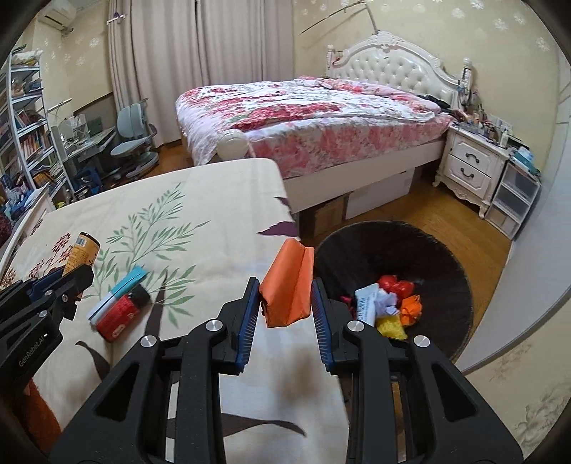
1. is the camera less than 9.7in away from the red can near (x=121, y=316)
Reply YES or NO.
YES.
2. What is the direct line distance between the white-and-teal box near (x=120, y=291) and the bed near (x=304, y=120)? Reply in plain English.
It's about 30.0in.
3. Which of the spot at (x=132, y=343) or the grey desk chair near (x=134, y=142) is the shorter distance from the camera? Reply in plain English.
It looks like the spot at (x=132, y=343) is nearer.
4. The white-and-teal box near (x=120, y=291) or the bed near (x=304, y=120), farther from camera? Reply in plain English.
The bed is the farther one.
